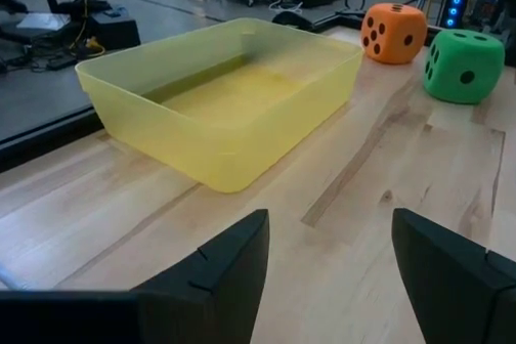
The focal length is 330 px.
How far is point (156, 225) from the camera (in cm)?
24.0
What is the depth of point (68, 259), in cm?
21.2
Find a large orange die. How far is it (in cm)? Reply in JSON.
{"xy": [395, 27], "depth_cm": 51.5}
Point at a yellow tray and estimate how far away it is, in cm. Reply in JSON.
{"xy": [213, 96], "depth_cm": 40.6}
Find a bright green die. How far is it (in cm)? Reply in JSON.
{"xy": [466, 55], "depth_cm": 40.9}
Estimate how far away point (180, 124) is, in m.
0.241
